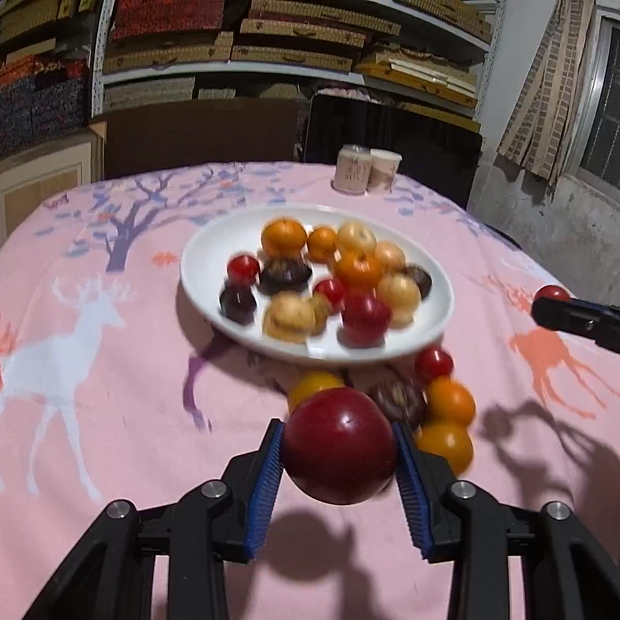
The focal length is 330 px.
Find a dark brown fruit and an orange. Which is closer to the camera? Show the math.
Dark brown fruit: at (237, 304), depth ≈ 23.1 cm
Orange: at (449, 399), depth ≈ 20.2 cm
Compare the depths: 20.2 < 23.1
Closer: orange
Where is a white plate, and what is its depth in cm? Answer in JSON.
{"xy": [231, 234], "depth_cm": 32.3}
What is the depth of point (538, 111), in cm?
102.1
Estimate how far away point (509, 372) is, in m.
0.269
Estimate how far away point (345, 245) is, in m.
0.304
